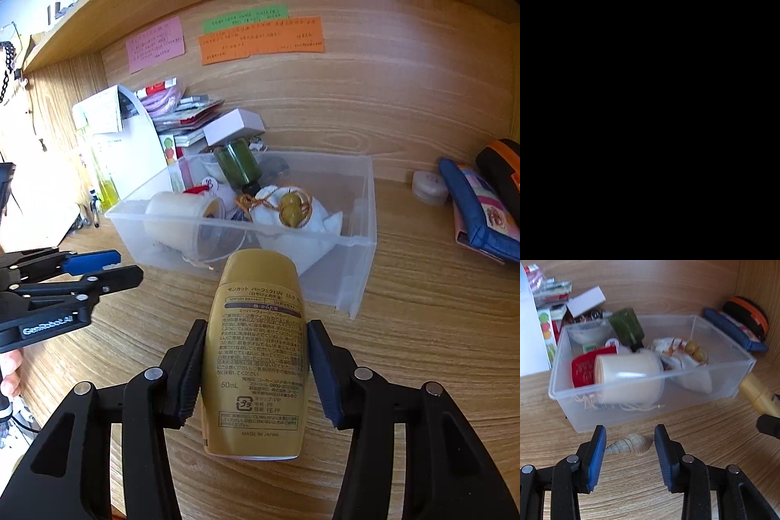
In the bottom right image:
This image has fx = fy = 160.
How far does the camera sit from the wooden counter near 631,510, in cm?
10.8 cm
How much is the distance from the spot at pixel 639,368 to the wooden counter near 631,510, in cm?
13.3 cm
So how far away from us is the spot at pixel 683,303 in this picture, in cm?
38.5 cm
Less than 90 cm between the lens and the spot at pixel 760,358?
Yep
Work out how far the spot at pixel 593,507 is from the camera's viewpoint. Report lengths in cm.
10.4 cm
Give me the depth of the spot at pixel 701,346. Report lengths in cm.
30.0 cm
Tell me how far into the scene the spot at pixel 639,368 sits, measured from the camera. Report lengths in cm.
14.5 cm
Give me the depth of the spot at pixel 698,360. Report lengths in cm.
20.8 cm
